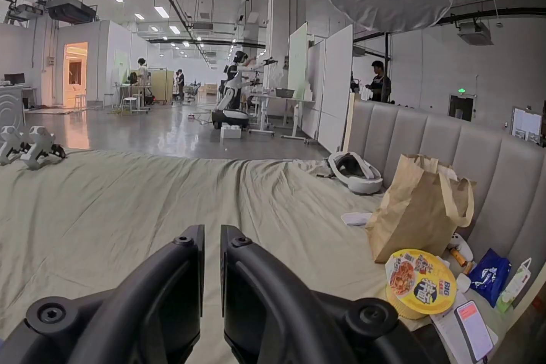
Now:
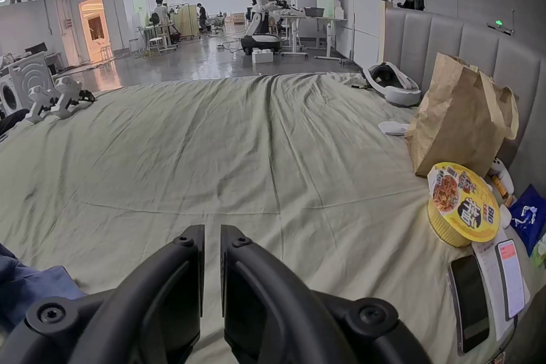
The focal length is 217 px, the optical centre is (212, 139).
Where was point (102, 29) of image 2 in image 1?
[80, 76]
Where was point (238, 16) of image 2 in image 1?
[211, 88]
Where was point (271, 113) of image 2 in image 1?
[240, 203]
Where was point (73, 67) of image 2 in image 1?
[46, 106]
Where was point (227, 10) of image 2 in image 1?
[202, 80]
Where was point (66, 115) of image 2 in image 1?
[35, 166]
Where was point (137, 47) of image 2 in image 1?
[111, 102]
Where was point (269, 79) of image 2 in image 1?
[239, 165]
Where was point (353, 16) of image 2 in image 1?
[321, 98]
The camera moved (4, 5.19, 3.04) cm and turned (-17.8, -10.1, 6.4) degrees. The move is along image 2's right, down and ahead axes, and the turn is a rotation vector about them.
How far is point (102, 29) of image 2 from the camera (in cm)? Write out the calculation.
Same point in image 1: (80, 76)
Lens distortion: too large to triangulate
Estimated depth ≈ 605.1 cm
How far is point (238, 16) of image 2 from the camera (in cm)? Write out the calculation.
Same point in image 1: (211, 88)
Lens distortion: too large to triangulate
Estimated depth ≈ 578.3 cm
